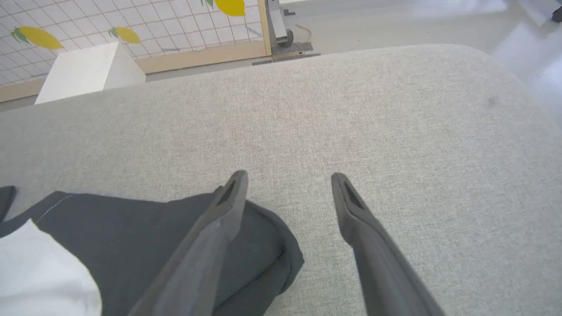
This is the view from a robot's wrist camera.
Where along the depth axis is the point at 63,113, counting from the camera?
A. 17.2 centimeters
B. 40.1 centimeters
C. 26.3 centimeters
C.
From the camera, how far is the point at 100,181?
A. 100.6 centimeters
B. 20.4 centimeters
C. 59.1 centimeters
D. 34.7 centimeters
B.
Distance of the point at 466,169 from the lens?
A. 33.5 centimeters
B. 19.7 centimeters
B.
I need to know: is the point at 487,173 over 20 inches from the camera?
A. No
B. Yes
A.
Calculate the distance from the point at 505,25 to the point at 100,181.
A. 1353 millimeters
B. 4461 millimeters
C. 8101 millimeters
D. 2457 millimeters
A.
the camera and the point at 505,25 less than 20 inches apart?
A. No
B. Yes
A.
